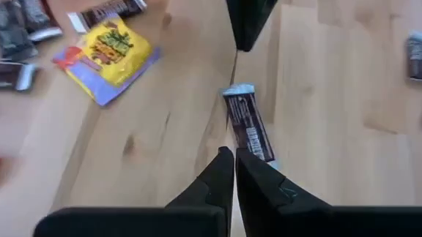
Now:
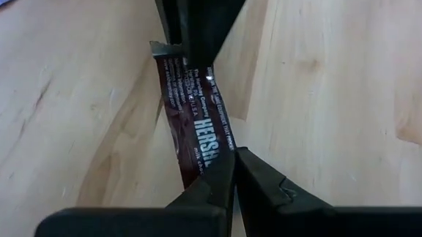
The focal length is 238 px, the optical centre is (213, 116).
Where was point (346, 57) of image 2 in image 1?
[328, 82]
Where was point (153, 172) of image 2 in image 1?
hidden
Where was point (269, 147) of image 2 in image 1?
[289, 137]
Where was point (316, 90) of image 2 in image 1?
[312, 103]
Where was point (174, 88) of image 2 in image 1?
[235, 111]
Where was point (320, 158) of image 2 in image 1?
[318, 141]
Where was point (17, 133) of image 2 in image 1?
[159, 141]
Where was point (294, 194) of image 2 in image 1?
on the gripper
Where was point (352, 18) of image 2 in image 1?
[330, 58]
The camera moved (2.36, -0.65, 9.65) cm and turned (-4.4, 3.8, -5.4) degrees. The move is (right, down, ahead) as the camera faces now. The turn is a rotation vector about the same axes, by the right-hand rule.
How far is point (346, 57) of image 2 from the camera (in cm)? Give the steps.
Same point in image 1: (328, 82)
Lens distortion: small
Without the rotation = (328, 82) rotated by (4.4, -3.8, 5.4) degrees = (314, 75)
Disparity in x = 314 − 346 = -32 px
Pixels from centre = 314 − 213 = 101 px
Depth = (focal length × move right − pixels from centre × move ahead) ÷ disparity = (238 × 2.36 − 101 × 9.65) ÷ (-32) = (561.68 − 974.65) ÷ (-32) = -412.97 ÷ (-32) = 12.9 cm
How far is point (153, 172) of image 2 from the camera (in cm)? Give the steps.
Same point in image 1: hidden, so can't triangulate
Estimated depth ≈ 10.2 cm
